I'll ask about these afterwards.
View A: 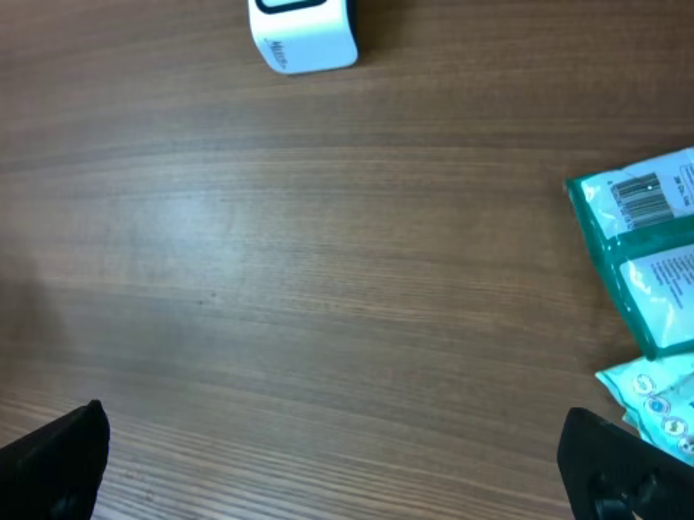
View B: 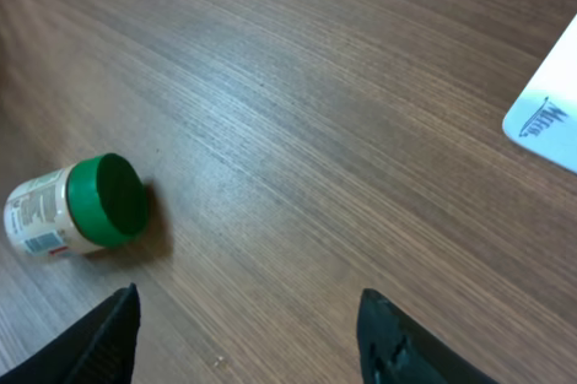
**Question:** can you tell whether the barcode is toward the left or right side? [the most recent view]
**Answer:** left

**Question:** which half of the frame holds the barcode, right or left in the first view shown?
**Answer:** right

